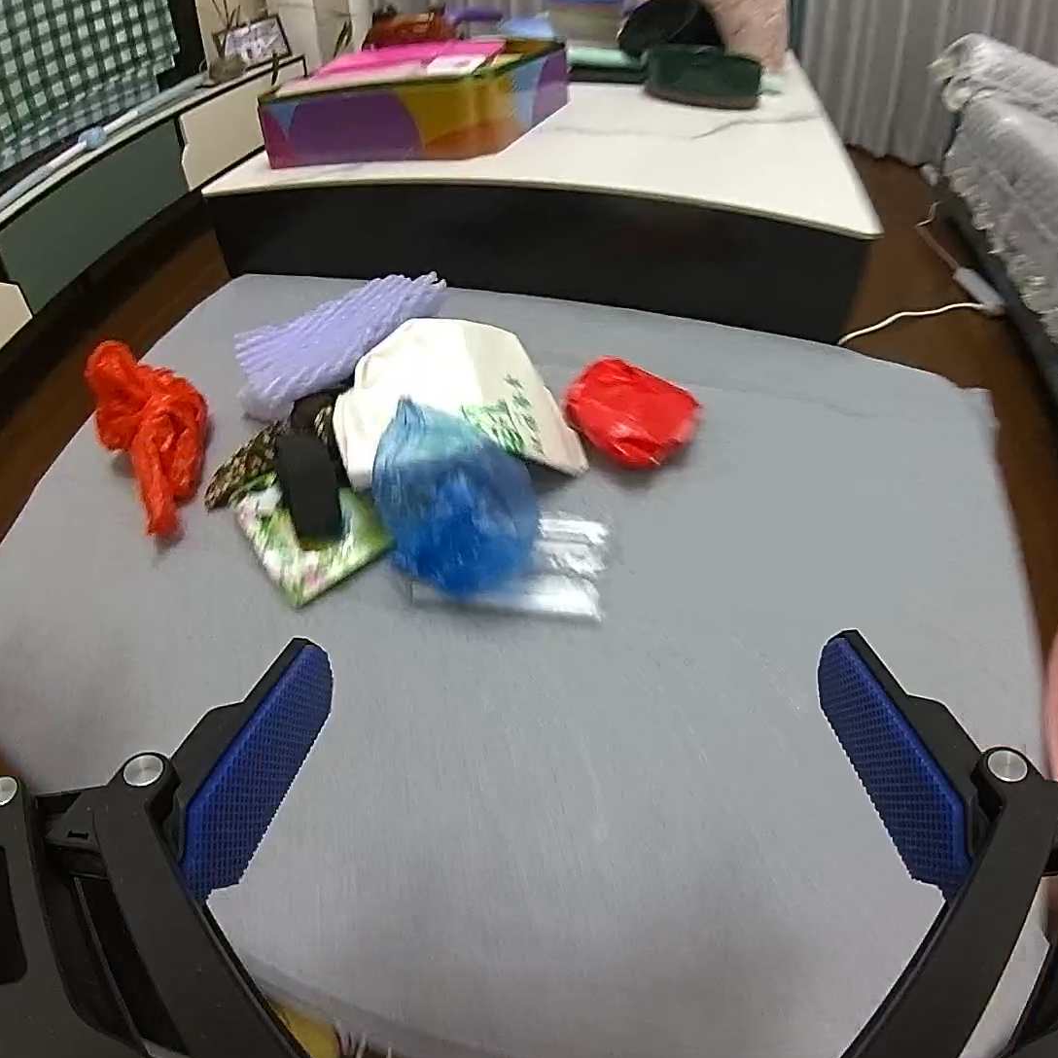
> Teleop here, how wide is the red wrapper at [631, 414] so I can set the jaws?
7.6 cm
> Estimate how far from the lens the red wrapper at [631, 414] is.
33.1 cm
